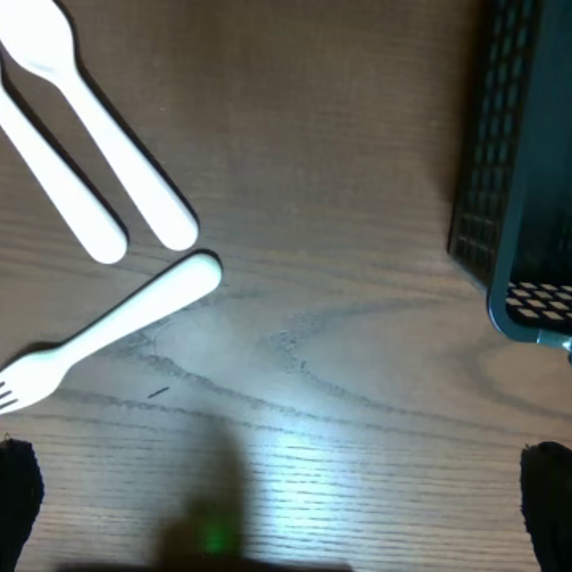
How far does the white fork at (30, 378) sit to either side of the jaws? Left by 0.139 m.
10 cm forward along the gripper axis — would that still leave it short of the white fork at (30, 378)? Yes.
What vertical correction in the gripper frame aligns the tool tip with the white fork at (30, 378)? Down by 0.106 m.
